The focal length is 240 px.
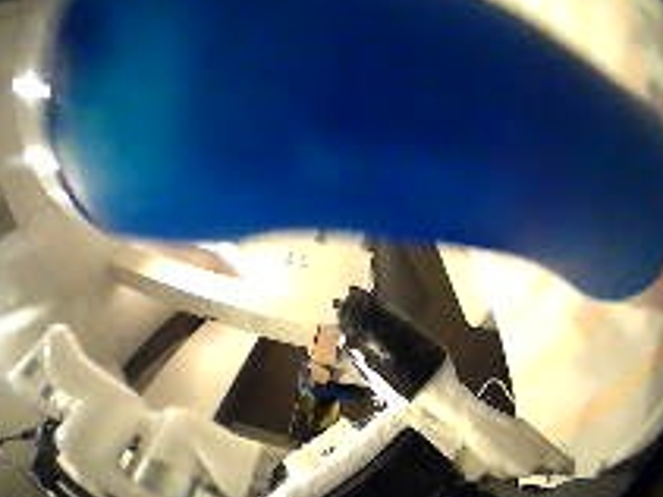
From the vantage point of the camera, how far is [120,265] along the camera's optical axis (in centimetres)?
308.5

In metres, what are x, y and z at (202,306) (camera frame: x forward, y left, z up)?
(3.220, 1.867, -0.921)

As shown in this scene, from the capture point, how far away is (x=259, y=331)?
3298 mm

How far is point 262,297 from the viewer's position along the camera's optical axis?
3.301m

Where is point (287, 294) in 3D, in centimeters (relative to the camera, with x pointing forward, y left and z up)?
(340.8, 61.3, -66.6)

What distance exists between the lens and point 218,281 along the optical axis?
131.16 inches

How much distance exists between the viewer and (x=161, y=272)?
10.498 ft

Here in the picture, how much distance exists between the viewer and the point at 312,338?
320.7 centimetres

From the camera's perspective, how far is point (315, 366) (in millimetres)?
2819

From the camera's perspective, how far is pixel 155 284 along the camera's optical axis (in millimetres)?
3150

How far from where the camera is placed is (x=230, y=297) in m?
3.192

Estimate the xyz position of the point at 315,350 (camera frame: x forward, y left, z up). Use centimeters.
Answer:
(280.4, 15.6, -122.7)
